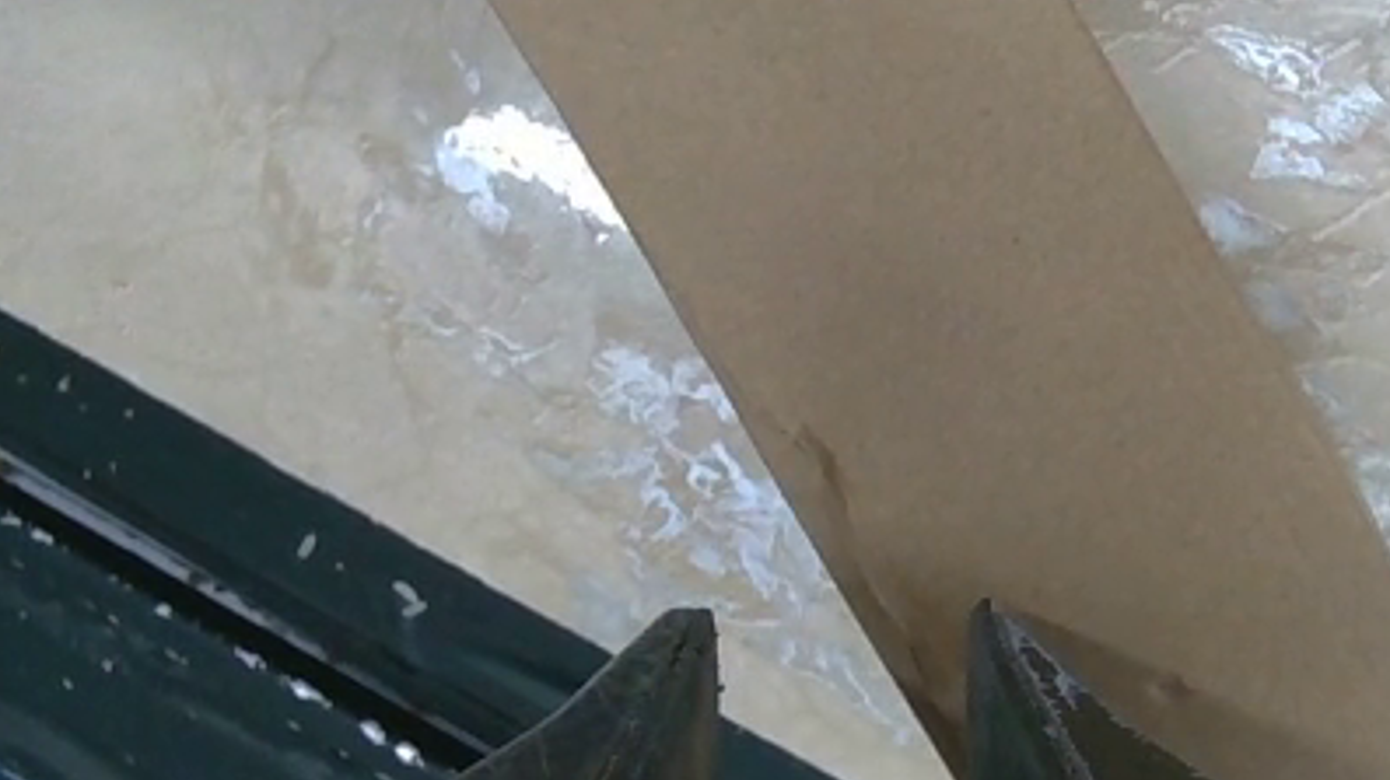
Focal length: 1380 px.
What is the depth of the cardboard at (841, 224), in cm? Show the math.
Real span: about 5.2 cm
Edge pixels: (685, 319), (1104, 65)
Apparent span = sqrt((1104 - 685)^2 + (319 - 65)^2) = 490 px
Distance = focal length * real span / apparent span = 1380 * 5.2 / 490 = 14.6 cm
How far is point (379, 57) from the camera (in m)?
0.249
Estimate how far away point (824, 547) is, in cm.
15.1
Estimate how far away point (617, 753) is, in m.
0.101
